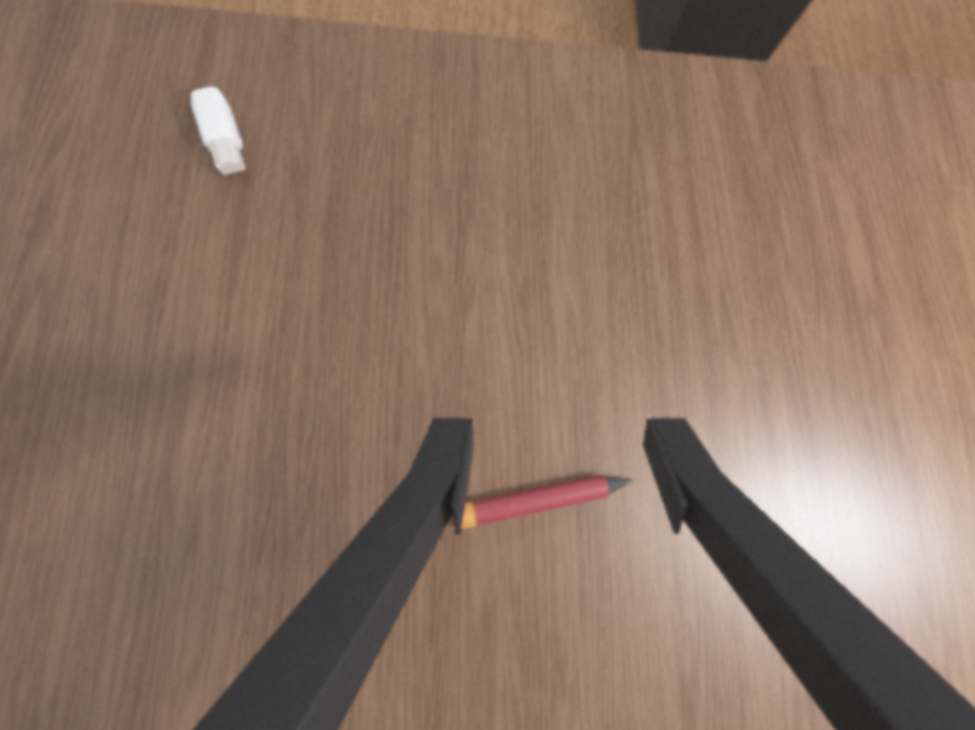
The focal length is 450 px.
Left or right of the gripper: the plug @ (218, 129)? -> left
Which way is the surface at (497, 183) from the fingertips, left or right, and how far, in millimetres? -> 25 millimetres left
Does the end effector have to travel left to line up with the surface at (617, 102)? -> nope
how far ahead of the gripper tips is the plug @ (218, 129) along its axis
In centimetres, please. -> 16.8 centimetres
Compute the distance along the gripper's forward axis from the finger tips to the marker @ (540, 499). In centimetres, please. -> 5.8 centimetres
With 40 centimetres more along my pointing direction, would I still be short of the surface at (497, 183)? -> nope
